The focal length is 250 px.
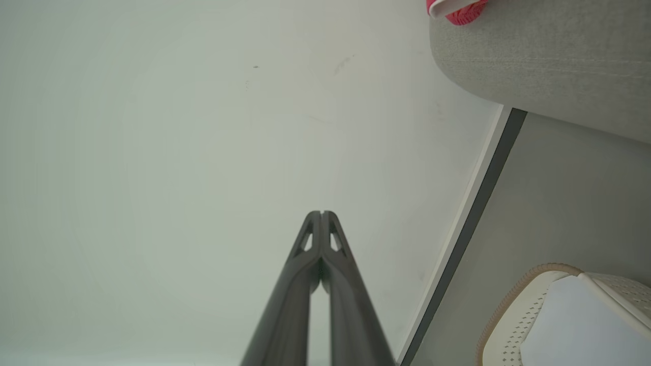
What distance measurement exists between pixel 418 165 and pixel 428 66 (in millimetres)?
214

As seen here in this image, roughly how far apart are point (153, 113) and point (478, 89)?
57.9 centimetres

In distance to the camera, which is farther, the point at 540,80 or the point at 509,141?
the point at 509,141

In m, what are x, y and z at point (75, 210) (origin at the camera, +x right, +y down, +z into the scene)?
(-0.596, 0.019, 0.578)

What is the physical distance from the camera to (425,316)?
0.85 metres

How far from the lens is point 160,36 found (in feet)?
1.43

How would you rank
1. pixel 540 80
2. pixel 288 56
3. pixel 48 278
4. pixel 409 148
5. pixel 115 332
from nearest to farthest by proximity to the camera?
1. pixel 540 80
2. pixel 288 56
3. pixel 409 148
4. pixel 48 278
5. pixel 115 332

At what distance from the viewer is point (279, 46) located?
460 mm

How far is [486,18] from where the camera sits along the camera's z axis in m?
0.22

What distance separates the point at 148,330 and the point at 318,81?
932 millimetres

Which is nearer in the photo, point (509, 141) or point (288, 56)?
point (288, 56)

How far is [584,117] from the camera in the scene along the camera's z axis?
19.7 centimetres

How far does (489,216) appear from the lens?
2.105 feet

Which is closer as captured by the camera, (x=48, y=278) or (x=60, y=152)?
(x=60, y=152)

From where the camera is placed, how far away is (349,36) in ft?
1.51

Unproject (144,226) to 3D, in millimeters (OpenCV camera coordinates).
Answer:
(-449, 61, 619)

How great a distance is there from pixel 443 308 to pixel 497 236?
33.1cm

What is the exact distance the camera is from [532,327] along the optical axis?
0.42m

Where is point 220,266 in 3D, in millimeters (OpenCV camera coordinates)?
(-285, 180, 697)

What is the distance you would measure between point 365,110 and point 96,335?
1.10 meters

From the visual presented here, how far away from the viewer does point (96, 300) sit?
721 mm

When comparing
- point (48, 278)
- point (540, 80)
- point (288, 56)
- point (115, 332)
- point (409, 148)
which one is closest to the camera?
point (540, 80)

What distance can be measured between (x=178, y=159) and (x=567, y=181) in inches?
31.58
